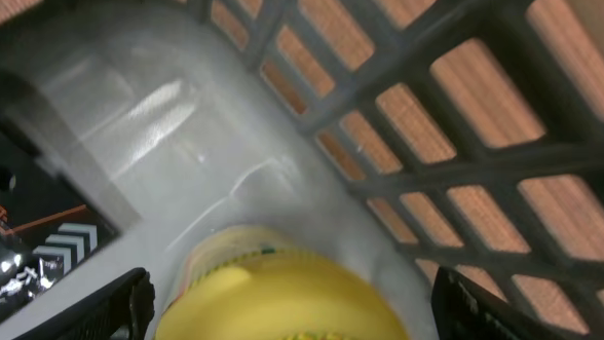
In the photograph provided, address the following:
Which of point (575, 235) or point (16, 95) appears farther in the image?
point (16, 95)

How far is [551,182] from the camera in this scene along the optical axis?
0.246 ft

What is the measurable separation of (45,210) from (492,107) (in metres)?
0.15

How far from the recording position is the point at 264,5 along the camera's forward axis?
0.10 metres

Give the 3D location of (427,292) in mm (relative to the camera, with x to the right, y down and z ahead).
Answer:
(60, 59, 161)

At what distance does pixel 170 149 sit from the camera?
14.1 cm

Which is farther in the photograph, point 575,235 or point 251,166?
point 251,166

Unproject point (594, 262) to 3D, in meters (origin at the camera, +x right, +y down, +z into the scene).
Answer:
(0.070, 0.022, 0.081)

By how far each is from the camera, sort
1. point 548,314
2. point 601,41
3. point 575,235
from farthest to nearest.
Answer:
point 548,314 → point 575,235 → point 601,41

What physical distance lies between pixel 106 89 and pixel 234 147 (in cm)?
5.7

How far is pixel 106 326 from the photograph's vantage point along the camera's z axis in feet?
0.24

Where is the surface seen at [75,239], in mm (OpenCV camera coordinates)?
(-86, 27, 123)

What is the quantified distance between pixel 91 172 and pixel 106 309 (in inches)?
3.07

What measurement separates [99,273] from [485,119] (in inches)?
5.68

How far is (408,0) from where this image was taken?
0.233ft

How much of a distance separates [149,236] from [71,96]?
0.213 feet

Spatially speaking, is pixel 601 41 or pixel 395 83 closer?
pixel 601 41

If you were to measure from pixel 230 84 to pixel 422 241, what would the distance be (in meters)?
0.10

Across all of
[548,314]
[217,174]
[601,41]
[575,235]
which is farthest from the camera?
[217,174]

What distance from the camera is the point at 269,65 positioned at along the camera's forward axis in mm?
128

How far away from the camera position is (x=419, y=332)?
0.16 m

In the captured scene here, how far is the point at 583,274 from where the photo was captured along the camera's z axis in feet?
0.28

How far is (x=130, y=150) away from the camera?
0.14 metres
